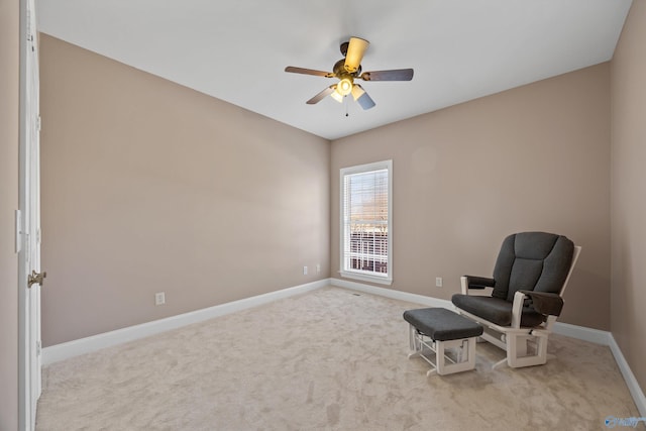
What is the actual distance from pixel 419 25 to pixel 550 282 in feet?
7.84

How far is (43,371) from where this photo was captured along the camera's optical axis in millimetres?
2203

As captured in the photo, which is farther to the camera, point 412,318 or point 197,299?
point 197,299

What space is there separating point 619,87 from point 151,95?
4.42 m

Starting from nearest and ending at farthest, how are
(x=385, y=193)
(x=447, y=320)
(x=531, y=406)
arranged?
(x=531, y=406), (x=447, y=320), (x=385, y=193)

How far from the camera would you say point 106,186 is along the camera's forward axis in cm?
269

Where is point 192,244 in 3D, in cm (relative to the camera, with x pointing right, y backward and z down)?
(-154, -331, 35)

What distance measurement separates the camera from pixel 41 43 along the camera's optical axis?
7.70ft

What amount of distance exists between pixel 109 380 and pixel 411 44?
364 cm

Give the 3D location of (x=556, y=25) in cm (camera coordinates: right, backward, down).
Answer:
(185, -221, -150)

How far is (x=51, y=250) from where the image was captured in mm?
2381

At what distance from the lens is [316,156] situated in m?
4.99

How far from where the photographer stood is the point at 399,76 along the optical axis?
2.35 metres

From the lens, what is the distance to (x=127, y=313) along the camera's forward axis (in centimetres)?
279

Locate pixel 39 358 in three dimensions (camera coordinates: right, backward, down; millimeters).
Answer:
(-2071, -2051, 1048)

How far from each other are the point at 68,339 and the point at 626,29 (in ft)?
17.1

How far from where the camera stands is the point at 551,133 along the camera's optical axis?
3.01 metres

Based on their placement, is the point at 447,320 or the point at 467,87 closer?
the point at 447,320

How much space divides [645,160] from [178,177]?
398cm

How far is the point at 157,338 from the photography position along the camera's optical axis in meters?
2.84

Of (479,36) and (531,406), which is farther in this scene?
(479,36)

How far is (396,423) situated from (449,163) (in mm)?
3144

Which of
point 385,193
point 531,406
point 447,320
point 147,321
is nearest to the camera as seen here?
point 531,406
